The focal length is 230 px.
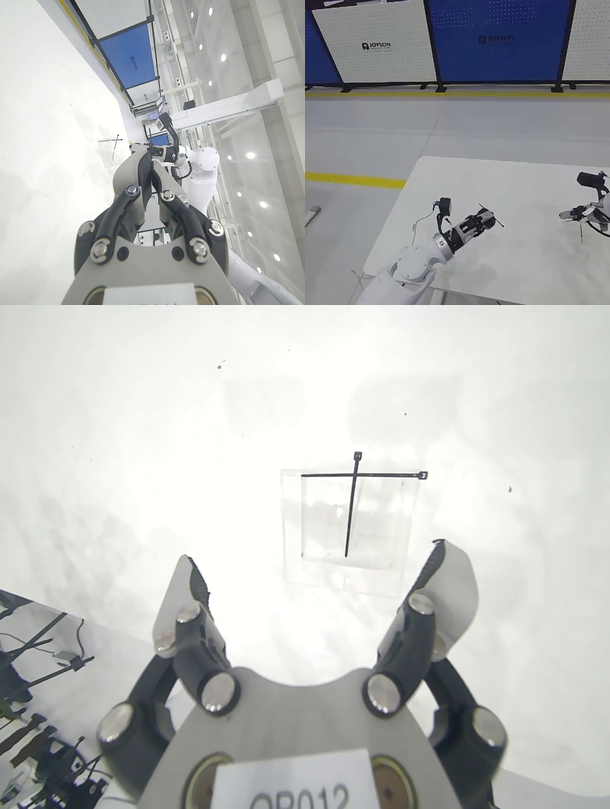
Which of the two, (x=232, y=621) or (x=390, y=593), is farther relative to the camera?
(x=232, y=621)

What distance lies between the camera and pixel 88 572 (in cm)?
32.2

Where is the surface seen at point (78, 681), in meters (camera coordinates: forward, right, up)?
(2.219, -2.460, -1.468)

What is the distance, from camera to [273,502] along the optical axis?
206 millimetres

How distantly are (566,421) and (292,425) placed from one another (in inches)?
7.19

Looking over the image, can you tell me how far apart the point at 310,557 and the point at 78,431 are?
0.982ft

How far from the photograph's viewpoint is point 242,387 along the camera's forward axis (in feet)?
0.585

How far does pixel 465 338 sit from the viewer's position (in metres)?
0.135

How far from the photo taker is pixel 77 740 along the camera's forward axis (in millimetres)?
2878

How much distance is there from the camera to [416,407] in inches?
6.06

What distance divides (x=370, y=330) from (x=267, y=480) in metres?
0.128

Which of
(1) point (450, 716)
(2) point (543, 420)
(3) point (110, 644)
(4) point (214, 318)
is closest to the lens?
(1) point (450, 716)

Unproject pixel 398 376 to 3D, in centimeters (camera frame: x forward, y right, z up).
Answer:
(15.0, 6.2, 11.7)

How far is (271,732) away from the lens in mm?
50

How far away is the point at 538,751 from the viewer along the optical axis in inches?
8.60

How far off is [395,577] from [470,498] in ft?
0.281

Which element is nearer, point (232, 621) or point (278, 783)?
point (278, 783)

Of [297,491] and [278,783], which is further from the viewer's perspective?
[297,491]

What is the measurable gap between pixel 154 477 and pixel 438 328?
278 millimetres

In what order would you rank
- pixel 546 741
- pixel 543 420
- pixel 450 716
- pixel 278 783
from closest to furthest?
1. pixel 278 783
2. pixel 450 716
3. pixel 543 420
4. pixel 546 741

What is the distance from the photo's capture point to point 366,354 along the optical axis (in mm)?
150

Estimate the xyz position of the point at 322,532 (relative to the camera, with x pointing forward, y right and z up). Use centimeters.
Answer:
(20.3, 1.3, 1.1)

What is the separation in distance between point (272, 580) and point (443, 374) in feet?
0.720
